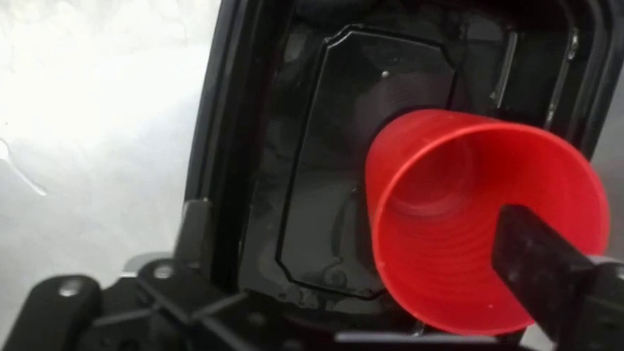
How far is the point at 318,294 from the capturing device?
292 mm

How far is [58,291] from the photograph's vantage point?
3.97 inches

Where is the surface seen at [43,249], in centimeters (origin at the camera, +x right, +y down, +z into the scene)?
(-15.4, 4.3, 29.0)

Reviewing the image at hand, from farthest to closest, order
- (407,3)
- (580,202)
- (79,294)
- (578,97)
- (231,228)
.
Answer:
(231,228)
(407,3)
(578,97)
(580,202)
(79,294)

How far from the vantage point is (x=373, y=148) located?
0.247 m

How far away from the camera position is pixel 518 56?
0.242 m

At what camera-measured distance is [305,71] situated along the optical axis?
0.835ft

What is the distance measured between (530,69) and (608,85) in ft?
0.118

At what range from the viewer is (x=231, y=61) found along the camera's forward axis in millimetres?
223

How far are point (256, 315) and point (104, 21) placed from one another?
21.1 cm

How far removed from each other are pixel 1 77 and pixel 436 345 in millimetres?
259

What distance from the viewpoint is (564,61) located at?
8.55 inches

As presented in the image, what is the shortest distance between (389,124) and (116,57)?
0.462 ft

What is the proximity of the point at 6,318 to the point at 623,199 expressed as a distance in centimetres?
34.5

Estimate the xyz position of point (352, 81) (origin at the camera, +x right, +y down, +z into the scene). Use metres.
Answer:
(0.019, -0.046, 0.256)

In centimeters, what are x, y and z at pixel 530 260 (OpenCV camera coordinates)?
(5.8, 2.3, 14.9)

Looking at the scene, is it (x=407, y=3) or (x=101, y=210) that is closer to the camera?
(x=407, y=3)

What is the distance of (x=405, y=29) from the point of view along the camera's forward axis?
0.246 meters

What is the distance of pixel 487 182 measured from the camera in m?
0.253

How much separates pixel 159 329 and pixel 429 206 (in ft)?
0.595

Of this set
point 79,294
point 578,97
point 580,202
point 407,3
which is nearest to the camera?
point 79,294

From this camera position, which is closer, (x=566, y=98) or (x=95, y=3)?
(x=566, y=98)
